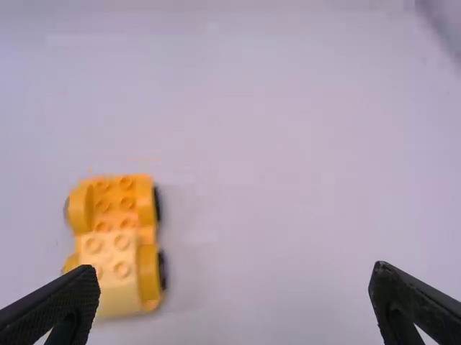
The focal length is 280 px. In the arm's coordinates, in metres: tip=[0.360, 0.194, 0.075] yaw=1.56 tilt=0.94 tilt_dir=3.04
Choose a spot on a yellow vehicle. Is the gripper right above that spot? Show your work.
Yellow vehicle: pixel (111, 211)
Going straight down, the gripper lands at: (213, 300)
Error right in the image ≈ -0.072 m
Error up in the image ≈ 0.053 m
Image right, in the arm's axes = (cos(yaw), sin(yaw)) = (cos(1.56), sin(1.56)) = (0.011, 1.000)
Image up, in the arm's axes = (-sin(yaw), cos(yaw)) = (-1.000, 0.011)
Move = error right · image right + error up · image up = -0.072 · (0.011, 1.000) + 0.053 · (-1.000, 0.011) = (-0.054, -0.071) m
Goal = tip + move = (0.360, 0.194) + (-0.054, -0.071) = (0.306, 0.123) m
Length of the move = √((-0.054)² + (-0.071)²) = 0.089 m
Lined up (within 0.02 m)? 0.089 ≥ 0.02, so no
